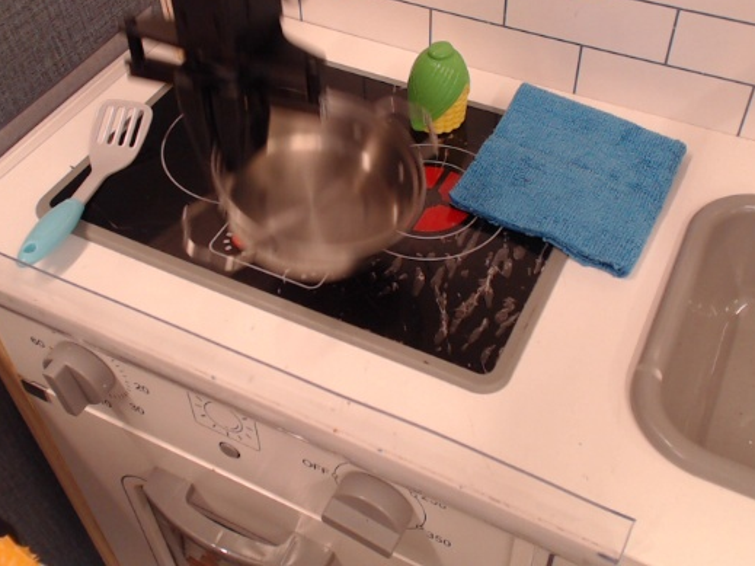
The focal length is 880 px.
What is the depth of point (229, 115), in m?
0.40
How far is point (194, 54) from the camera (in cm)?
38.9
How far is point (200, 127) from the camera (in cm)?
41.4
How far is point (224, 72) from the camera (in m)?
0.41
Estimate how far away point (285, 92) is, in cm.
39.6
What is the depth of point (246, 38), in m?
0.39
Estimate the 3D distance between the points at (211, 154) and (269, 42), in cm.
6.7
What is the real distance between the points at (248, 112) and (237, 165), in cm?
3.3
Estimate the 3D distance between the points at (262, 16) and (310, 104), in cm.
4.7
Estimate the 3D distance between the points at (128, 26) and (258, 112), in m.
0.07
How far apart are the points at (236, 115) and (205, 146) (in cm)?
3.1
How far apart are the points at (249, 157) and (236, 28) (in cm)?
6.6
